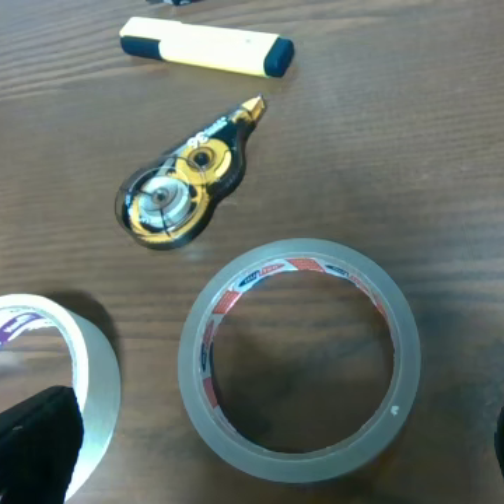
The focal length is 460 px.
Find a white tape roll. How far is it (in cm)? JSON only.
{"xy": [3, 317], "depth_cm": 20.3}
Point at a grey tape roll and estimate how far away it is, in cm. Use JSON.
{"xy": [324, 256], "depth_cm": 19.0}
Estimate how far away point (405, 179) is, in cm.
21.1
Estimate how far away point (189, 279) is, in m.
0.21
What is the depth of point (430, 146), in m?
0.22
